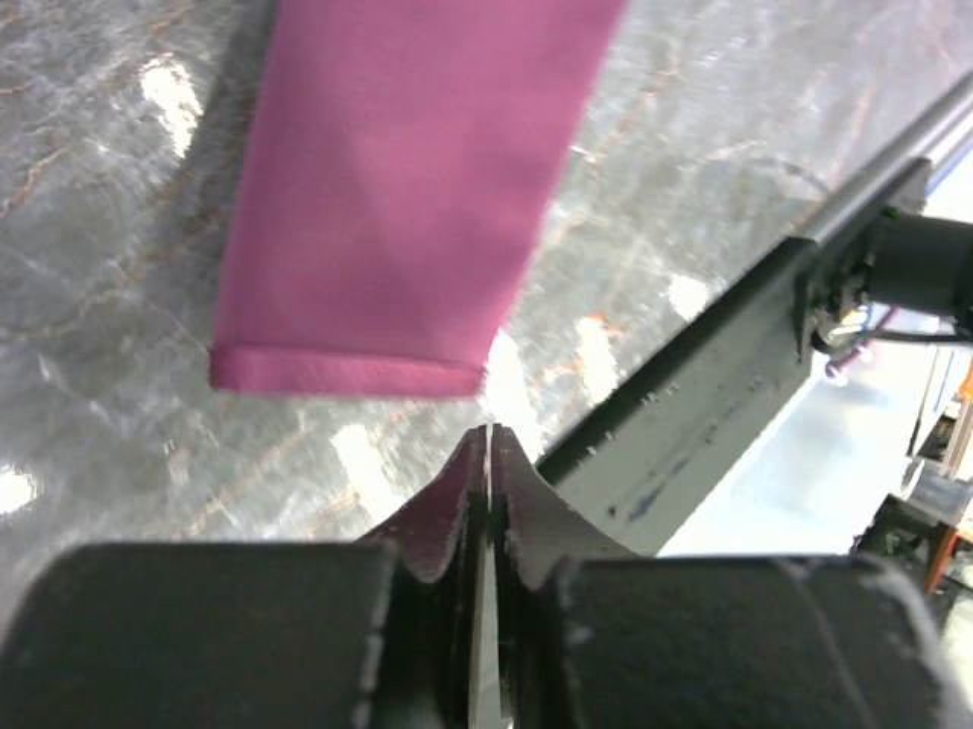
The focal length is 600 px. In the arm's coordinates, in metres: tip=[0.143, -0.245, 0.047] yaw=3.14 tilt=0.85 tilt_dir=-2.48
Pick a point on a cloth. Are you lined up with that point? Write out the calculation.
Cloth: at (417, 120)
Where the gripper would land if lowered straight down: (396, 389)
Offset right in the picture ~ 0.003 m
Offset up in the picture ~ 0.075 m
Picture right, in the arm's axes = (cos(yaw), sin(yaw)) = (cos(3.14), sin(3.14)) = (-1.000, 0.002)
Picture up, in the arm's axes = (-sin(yaw), cos(yaw)) = (-0.002, -1.000)
Move = offset right * picture right + offset up * picture up = 0.003 * (-1.000, 0.002) + 0.075 * (-0.002, -1.000) = (-0.003, -0.075) m
New position = tip + move = (0.143, -0.245) + (-0.003, -0.075) = (0.140, -0.320) m
Length of the move = sqrt((-0.003)**2 + (-0.075)**2) = 0.075 m
Lined up (within 0.02 m)? 0.075 >= 0.02, so no
